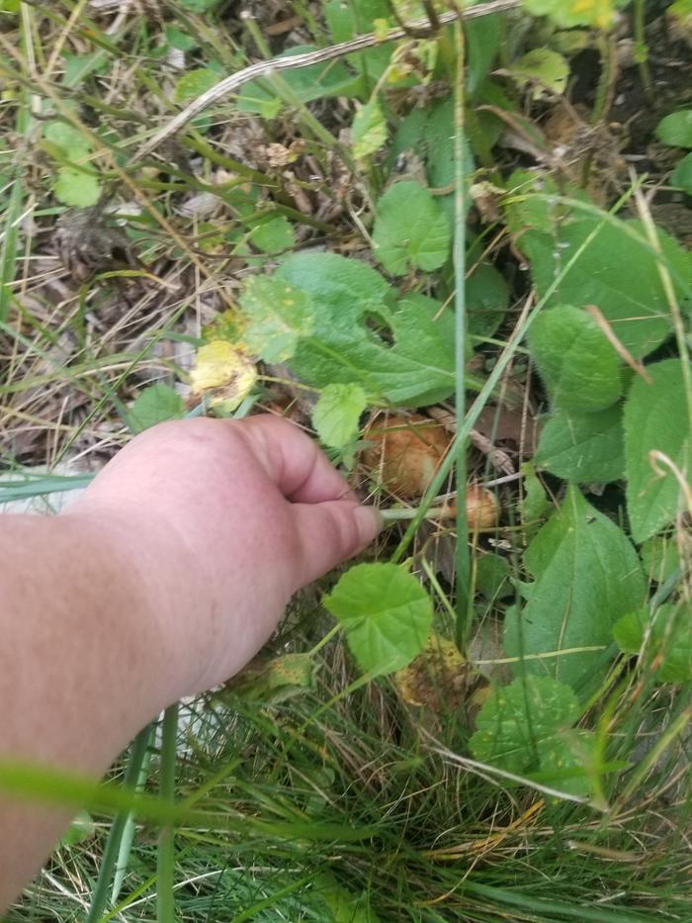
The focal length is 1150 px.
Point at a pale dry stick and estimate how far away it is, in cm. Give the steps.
Position in the image: (618, 344)
Edges: (587, 305), (650, 384)
Size in pixels = sqrt((650 - 587)^2 + (384 - 305)^2) = 101 px
True size: about 4.0 cm
Distance from the camera = focal length * true size / size in pixels = 1150 * 4.0 / 101 = 45.5 cm
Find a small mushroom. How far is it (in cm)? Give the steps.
Position in the image: (405, 453)
Edges: (389, 492), (422, 416)
Size in pixels = sqrt((422 - 389)^2 + (492 - 416)^2) = 83 px
True size: about 4.1 cm
Distance from the camera = focal length * true size / size in pixels = 1150 * 4.1 / 83 = 56.8 cm
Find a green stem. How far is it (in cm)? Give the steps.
Position in the image: (458, 345)
Edges: (458, 24), (463, 647)
Size in pixels = sqrt((463 - 458)^2 + (647 - 24)^2) = 623 px
True size: about 27.2 cm
Distance from the camera = focal length * true size / size in pixels = 1150 * 27.2 / 623 = 50.2 cm
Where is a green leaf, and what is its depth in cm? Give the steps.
Position in the image: (574, 592)
Edges: (549, 675), (598, 512)
Size in pixels = sqrt((598 - 549)^2 + (675 - 512)^2) = 170 px
True size: about 7.6 cm
Distance from the camera = focal length * true size / size in pixels = 1150 * 7.6 / 170 = 51.4 cm
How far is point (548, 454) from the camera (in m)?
0.524
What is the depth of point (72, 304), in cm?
70.0
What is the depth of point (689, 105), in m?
0.548
